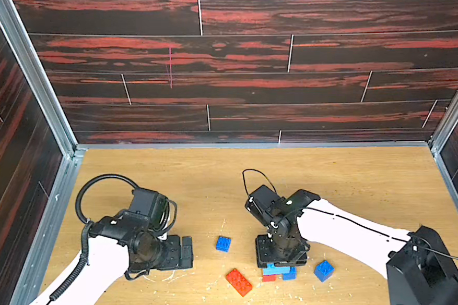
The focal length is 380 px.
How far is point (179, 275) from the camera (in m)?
0.951
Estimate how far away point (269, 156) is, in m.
1.199
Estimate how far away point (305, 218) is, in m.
0.646
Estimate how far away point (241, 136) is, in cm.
123.7
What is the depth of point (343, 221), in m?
0.603
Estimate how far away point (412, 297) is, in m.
0.495
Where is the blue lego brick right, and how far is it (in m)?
(323, 271), 0.917 m
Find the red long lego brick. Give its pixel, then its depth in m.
(237, 280), 0.922 m
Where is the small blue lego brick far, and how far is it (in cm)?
(222, 244), 98.0 cm
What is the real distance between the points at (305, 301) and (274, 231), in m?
0.304
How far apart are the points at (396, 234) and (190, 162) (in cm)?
75.0
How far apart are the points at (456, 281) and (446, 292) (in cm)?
2.2
